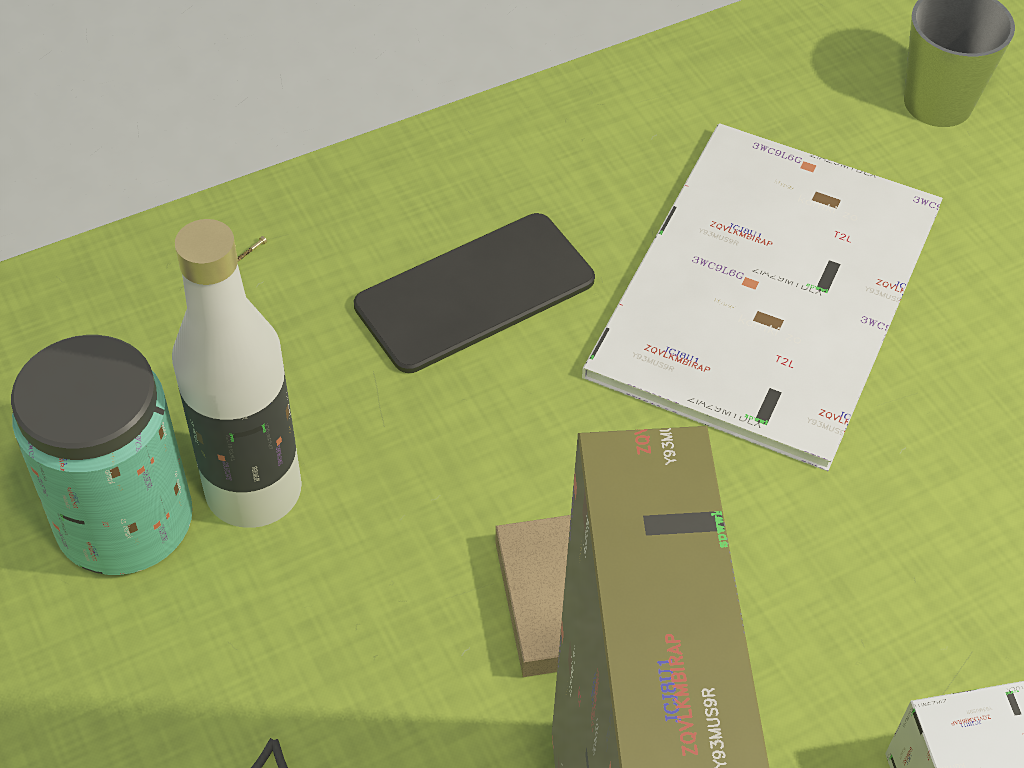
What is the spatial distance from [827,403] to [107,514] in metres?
0.454

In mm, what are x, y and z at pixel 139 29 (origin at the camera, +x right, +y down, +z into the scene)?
(-563, -536, 2514)

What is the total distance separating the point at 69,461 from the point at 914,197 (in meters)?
0.616

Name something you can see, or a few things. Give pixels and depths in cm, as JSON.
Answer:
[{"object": "cup", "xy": [946, 73], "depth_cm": 118.2}, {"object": "bottle", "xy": [232, 385], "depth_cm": 90.4}]

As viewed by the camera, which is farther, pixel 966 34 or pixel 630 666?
pixel 966 34

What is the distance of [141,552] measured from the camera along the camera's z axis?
0.977 meters

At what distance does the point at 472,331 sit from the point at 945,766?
418 millimetres

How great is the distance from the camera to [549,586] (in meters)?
0.973

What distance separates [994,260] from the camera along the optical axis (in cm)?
115.6

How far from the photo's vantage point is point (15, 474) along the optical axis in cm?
103.7

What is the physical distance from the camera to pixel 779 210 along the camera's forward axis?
45.85 inches

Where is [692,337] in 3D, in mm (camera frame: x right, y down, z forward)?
(119, -31, 1096)

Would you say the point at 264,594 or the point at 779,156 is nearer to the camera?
the point at 264,594

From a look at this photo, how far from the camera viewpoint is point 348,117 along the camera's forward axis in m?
2.411

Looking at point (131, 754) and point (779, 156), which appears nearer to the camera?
point (131, 754)

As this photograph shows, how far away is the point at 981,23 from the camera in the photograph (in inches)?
47.75

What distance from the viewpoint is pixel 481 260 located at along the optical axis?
113.7cm

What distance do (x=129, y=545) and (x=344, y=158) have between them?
1.192 ft
